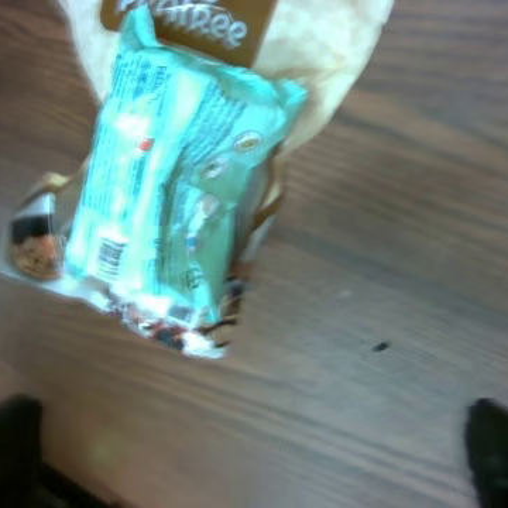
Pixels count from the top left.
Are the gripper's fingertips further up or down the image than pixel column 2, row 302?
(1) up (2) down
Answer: 2
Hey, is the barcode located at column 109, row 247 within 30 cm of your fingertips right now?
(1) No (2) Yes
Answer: 2
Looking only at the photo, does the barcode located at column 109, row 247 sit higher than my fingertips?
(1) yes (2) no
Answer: 1
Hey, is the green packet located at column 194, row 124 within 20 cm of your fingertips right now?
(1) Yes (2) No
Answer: 1
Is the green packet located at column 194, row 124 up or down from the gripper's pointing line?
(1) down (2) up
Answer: 2
